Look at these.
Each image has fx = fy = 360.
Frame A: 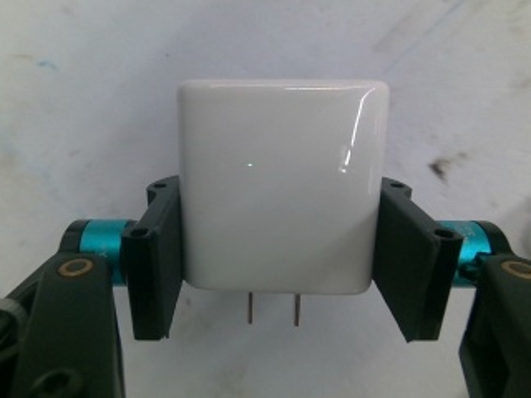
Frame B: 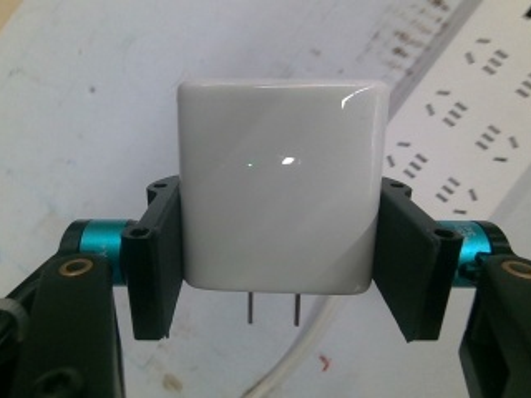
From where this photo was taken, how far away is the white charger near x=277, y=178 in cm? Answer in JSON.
{"result_cm": 8.6}
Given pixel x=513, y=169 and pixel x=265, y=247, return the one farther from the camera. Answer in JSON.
{"result": "pixel x=513, y=169"}
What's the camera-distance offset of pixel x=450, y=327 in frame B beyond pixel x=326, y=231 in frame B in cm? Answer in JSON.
{"result_cm": 17.0}
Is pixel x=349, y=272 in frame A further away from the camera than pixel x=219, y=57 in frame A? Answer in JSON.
{"result": false}
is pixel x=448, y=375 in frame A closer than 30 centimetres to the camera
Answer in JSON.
{"result": true}
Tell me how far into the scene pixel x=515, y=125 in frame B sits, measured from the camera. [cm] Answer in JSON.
{"result_cm": 23.7}
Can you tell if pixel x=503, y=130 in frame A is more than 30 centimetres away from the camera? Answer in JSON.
{"result": false}
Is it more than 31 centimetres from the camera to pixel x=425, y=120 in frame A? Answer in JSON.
{"result": false}
